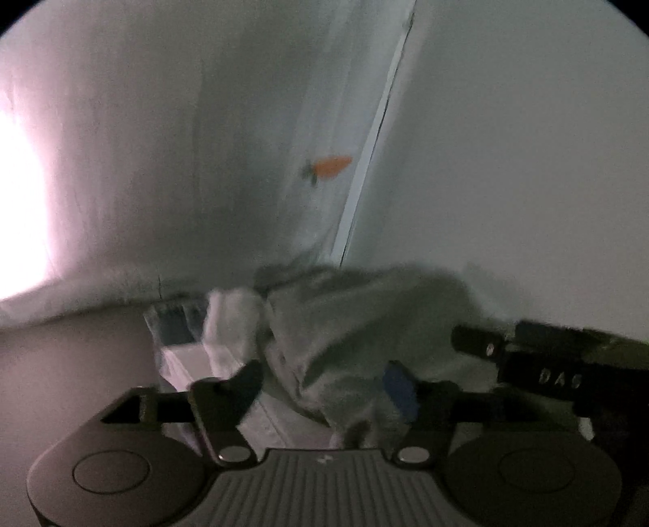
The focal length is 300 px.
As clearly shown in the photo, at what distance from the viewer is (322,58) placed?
285mm

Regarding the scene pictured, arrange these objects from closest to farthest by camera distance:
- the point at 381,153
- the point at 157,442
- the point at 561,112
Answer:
the point at 157,442, the point at 561,112, the point at 381,153

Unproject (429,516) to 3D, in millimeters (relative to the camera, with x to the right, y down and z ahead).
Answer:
(19, 41, 42)

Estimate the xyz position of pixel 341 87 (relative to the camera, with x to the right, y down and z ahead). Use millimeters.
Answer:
(21, -244, 319)

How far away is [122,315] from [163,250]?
10.2 centimetres

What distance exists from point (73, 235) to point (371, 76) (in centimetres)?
41.3

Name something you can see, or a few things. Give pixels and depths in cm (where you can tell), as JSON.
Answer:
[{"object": "carrot-print curtain", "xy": [243, 142], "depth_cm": 30.9}, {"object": "plain white wall", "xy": [527, 162], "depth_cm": 27.1}, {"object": "grey-green garment", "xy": [365, 324]}, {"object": "paler white cloth", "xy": [231, 324]}]

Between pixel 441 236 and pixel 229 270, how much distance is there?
0.291 meters

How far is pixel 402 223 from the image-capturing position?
0.443m

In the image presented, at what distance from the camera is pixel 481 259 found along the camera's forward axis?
1.150 feet

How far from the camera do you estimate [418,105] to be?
367mm

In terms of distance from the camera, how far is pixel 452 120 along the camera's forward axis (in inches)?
13.16

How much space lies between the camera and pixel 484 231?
1.114ft

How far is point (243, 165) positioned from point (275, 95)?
0.291 feet

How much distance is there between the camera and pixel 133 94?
8.39 inches

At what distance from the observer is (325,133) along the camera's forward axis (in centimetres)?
34.8

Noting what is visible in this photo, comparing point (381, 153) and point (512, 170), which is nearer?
point (512, 170)

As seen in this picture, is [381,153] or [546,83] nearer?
[546,83]
